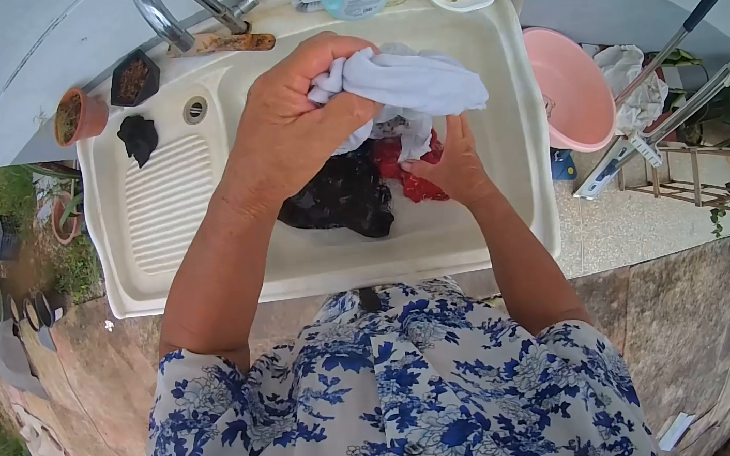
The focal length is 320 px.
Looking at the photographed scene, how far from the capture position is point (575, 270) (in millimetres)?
1293

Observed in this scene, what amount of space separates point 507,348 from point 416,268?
0.972 feet

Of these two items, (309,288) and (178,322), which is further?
(309,288)

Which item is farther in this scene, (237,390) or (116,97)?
(116,97)

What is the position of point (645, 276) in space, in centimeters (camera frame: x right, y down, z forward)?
(165.4, 22.4, 130.9)

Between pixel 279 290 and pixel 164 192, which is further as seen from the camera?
pixel 164 192

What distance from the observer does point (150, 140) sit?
61.0 cm

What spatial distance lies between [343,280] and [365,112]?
446 millimetres

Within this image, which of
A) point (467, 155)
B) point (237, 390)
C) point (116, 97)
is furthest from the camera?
point (116, 97)

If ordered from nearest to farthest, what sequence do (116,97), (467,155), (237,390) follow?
(237,390) < (467,155) < (116,97)

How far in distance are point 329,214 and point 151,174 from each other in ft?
1.477

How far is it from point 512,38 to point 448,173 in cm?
32.1

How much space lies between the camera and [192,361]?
0.221 meters

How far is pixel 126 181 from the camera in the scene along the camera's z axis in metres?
0.639

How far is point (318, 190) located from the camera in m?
0.621

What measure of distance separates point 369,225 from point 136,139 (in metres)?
0.611

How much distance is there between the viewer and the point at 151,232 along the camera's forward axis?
2.103ft

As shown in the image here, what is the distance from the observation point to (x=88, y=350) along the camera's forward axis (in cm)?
173.5

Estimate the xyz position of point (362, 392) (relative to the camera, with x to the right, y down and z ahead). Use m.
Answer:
(-0.001, 0.126, 0.222)

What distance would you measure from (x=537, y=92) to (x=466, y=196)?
27.1cm

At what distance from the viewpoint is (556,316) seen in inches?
12.60

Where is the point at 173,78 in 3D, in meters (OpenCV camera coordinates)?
(-0.396, -0.329, 0.533)

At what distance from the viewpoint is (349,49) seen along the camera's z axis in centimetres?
15.8
